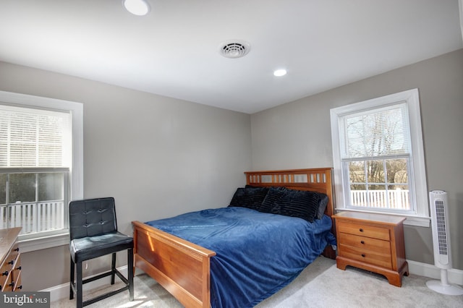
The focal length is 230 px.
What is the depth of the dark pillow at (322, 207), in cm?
314.8
